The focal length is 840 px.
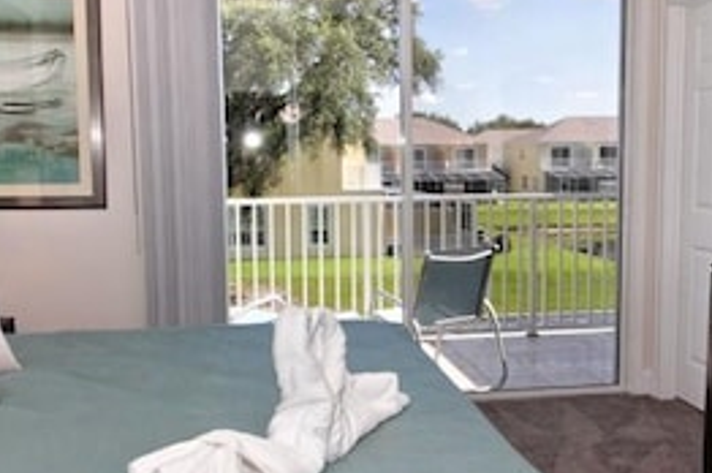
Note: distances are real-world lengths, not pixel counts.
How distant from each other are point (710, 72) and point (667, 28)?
0.38m

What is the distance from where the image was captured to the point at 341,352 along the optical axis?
6.75 ft

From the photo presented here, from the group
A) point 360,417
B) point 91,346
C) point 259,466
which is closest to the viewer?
point 259,466

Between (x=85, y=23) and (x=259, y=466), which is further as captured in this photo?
(x=85, y=23)

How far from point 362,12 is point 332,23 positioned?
0.16 metres

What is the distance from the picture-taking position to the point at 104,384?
2.26 metres

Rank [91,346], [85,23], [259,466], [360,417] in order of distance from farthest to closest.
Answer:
[85,23] → [91,346] → [360,417] → [259,466]

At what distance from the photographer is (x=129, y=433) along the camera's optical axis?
185 centimetres

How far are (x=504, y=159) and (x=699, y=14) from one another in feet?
4.51

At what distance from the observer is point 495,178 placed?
5.16 m

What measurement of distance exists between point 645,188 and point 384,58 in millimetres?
1495

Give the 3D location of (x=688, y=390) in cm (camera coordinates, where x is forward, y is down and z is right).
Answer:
(428, 78, 169)

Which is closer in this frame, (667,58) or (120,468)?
(120,468)

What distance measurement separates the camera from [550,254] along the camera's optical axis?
5.60 metres

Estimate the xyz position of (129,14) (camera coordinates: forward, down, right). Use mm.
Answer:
(3869, -1023, -1055)

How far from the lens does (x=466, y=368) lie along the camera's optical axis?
16.5 ft

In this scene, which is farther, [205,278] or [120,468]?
[205,278]

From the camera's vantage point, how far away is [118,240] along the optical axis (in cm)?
402

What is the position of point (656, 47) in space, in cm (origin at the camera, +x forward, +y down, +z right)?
(427, -95, 151)

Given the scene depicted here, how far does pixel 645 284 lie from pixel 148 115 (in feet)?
8.69

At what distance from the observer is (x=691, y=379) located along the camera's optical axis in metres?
4.25

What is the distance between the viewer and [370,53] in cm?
429

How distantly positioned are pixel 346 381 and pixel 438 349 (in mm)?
2888
